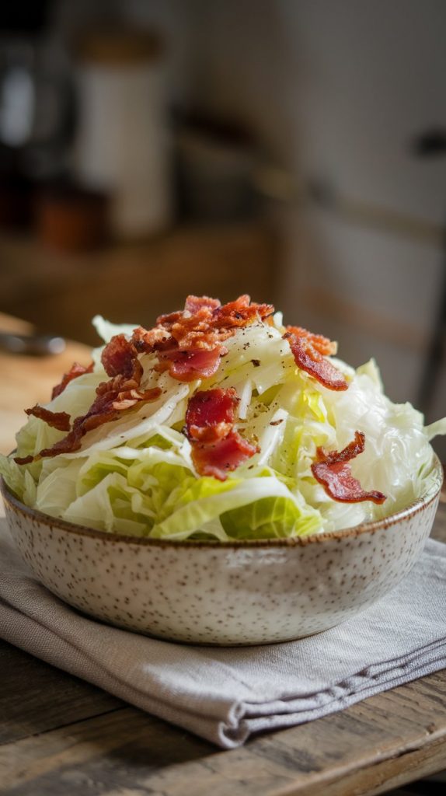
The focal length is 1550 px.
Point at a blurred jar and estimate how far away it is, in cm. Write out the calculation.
Location: (124, 128)
Endpoints: (113, 31), (137, 236)
Size in the image = √((137 − 113)² + (236 − 31)²) = 206 px
Physical size ≈ 25.0 cm
Depth = focal length × physical size ÷ size in the image = 1550 × 25.0 ÷ 206 = 188.1 cm
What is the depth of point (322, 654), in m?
0.85
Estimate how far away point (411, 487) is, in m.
0.87
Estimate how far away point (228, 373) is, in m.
0.87
